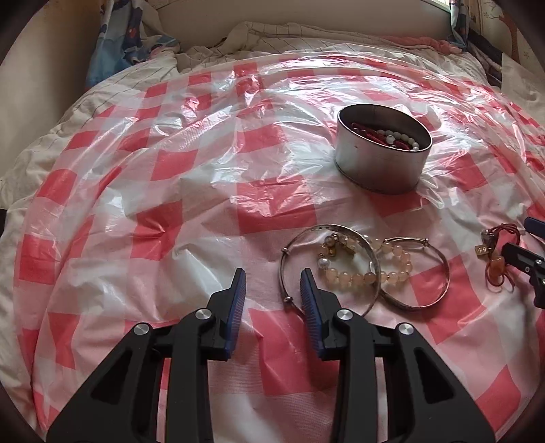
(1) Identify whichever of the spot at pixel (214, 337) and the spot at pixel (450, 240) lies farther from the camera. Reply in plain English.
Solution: It would be the spot at pixel (450, 240).
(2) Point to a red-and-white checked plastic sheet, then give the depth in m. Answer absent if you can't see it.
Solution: (191, 191), 0.177 m
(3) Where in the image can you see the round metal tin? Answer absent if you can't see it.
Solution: (382, 160)
